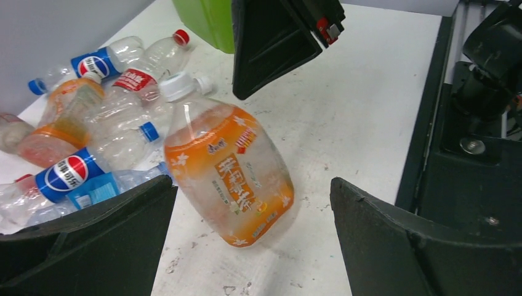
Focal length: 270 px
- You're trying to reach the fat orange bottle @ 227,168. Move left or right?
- Left.
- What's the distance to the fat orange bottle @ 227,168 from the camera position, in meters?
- 0.245 meters.
